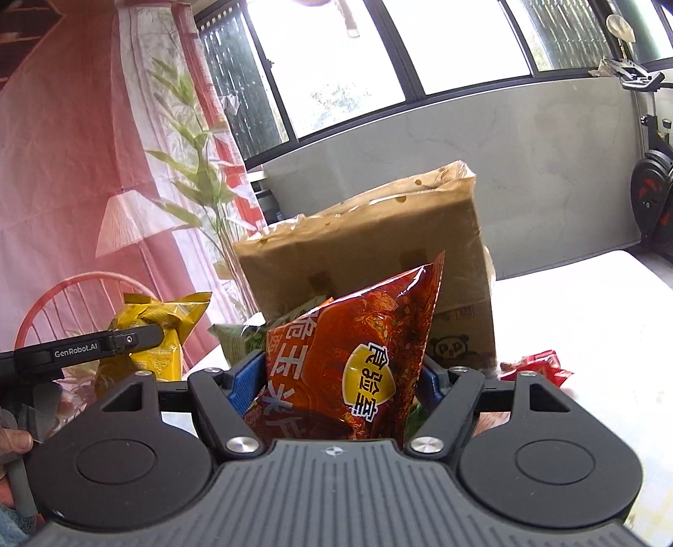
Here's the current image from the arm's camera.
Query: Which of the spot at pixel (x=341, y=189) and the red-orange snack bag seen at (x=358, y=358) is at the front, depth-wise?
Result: The red-orange snack bag seen at (x=358, y=358).
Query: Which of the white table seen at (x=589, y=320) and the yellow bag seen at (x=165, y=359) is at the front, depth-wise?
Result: The yellow bag.
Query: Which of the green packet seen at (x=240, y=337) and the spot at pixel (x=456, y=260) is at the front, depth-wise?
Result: The spot at pixel (x=456, y=260).
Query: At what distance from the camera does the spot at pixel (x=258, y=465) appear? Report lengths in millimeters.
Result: 50 mm.
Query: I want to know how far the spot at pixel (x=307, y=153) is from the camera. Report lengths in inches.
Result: 62.5 in.
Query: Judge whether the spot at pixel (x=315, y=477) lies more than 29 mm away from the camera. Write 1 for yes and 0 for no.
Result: 1
